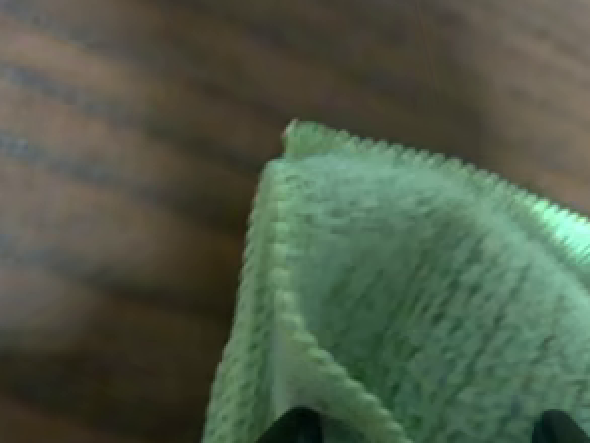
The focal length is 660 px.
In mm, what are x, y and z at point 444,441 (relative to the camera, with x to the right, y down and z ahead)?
(24, 35, 102)

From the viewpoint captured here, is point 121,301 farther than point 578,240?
No

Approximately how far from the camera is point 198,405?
0.106 m

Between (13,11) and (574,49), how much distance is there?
0.350 ft

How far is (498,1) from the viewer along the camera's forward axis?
0.130 meters

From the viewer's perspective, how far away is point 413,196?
0.111 metres

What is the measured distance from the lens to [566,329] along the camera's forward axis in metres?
0.111

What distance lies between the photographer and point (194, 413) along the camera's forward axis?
106mm

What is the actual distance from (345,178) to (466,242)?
2.4 cm

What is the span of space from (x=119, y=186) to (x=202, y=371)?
0.031 metres

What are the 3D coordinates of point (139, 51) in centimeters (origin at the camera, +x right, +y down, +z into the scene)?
(-2.3, -2.7, 10.8)

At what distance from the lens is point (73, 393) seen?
0.332ft

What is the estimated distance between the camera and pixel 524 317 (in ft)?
0.358

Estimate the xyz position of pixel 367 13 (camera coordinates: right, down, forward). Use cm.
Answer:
(1.4, -3.9, 12.0)

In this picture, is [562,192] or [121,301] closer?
[121,301]

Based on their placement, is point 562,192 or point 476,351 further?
point 562,192

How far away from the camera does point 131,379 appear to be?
103 mm

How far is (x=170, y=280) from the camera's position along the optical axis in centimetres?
10.6

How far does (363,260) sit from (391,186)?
1.4 centimetres

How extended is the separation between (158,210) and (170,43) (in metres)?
0.027

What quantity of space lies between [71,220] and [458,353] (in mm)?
63
